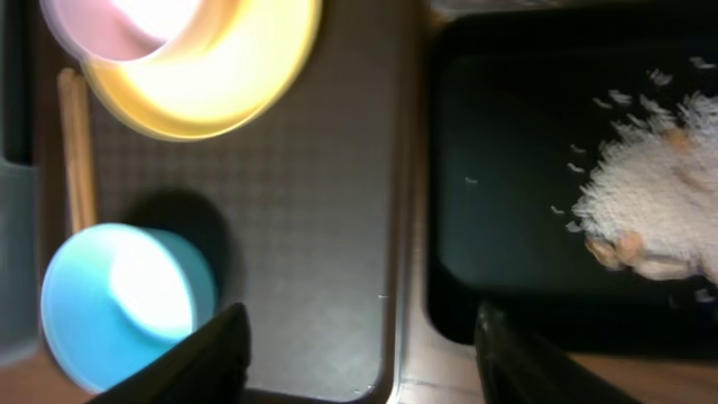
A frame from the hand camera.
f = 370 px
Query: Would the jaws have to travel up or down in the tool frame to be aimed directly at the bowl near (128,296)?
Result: down
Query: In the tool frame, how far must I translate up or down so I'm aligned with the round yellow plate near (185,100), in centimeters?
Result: 2.6 centimetres up
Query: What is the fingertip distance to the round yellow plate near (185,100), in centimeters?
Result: 24.5 centimetres
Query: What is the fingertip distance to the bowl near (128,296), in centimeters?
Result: 27.5 centimetres
